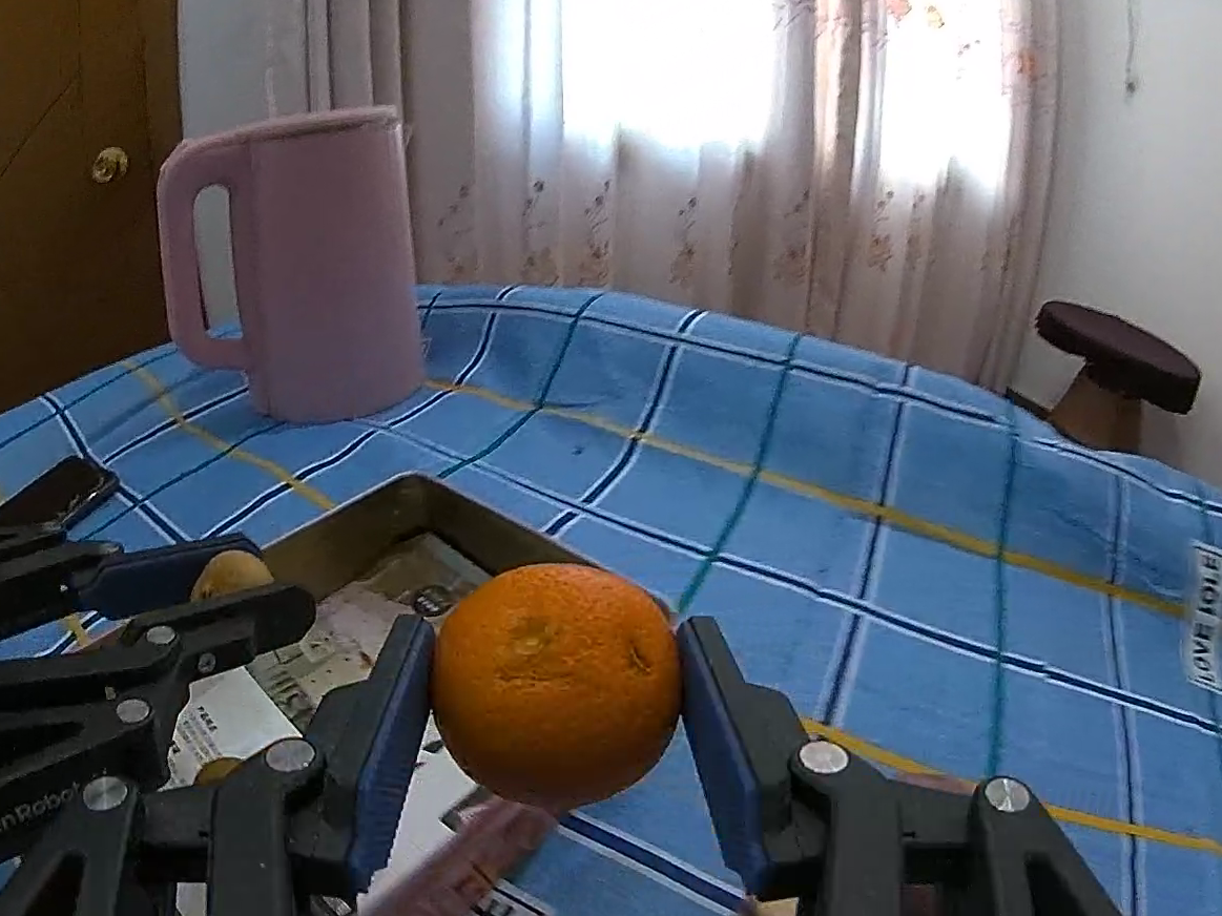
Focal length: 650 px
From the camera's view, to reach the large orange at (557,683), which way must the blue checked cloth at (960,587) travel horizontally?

left

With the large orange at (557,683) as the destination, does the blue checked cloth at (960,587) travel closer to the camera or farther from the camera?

closer

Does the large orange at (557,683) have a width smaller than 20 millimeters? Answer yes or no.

no

